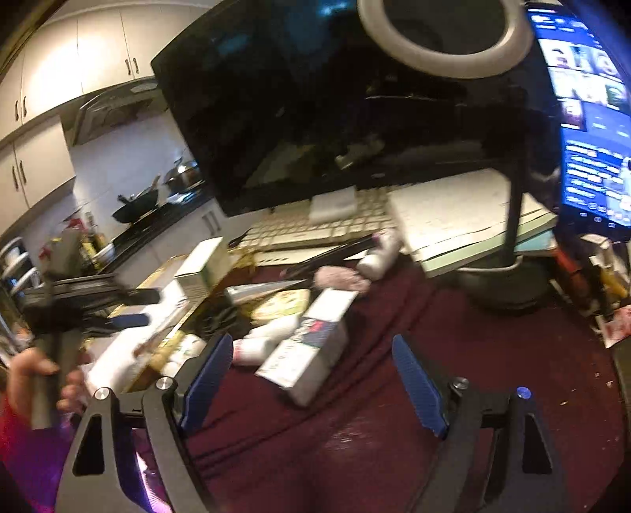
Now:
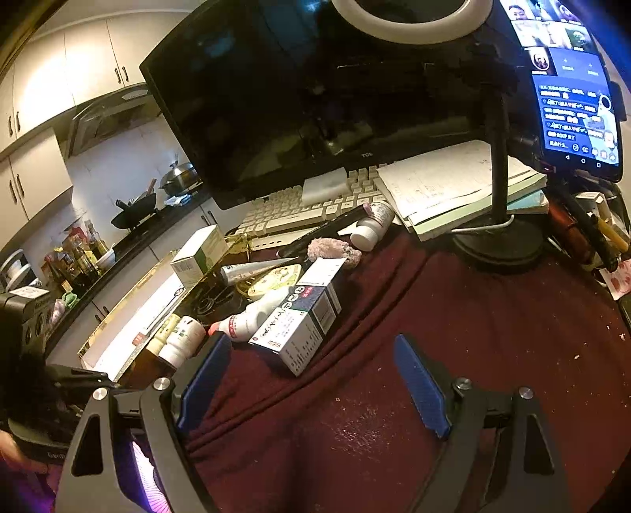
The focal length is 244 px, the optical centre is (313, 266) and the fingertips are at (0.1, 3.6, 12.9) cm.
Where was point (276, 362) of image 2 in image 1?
[285, 395]
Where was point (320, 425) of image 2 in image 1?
[326, 453]
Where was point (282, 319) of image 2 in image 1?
[291, 353]
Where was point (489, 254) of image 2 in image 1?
[494, 295]
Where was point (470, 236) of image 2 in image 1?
[477, 275]
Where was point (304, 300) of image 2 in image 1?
[313, 335]
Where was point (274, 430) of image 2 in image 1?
[282, 456]
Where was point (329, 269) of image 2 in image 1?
[339, 305]
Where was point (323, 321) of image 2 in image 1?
[331, 354]
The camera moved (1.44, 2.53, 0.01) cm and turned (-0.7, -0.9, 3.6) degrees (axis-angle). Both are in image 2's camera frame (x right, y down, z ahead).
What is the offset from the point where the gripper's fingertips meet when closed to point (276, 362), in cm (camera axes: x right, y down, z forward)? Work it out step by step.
In image 1: (285, 395)
Lens distortion: too large to triangulate
Estimated depth ≈ 16.8 cm
Right of the camera ≈ -2.7 cm
Down from the camera ≈ 7.0 cm
Offset = (right, down, depth) - fingertips = (-2.7, 7.0, 16.8) - (0.1, 3.6, 12.9) = (-2.8, 3.4, 3.9) cm
Is that point where the fingertips would close? no
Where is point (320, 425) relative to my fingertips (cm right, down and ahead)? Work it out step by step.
In image 1: (326, 453)
Lens distortion: too large to triangulate
Estimated depth ≈ 13.3 cm
Right of the camera ≈ 0.5 cm
Down from the camera ≈ 10.3 cm
Offset = (right, down, depth) - fingertips = (0.5, 10.3, 13.3) - (0.1, 3.6, 12.9) = (0.4, 6.7, 0.4) cm
Is that point where the fingertips would close? no
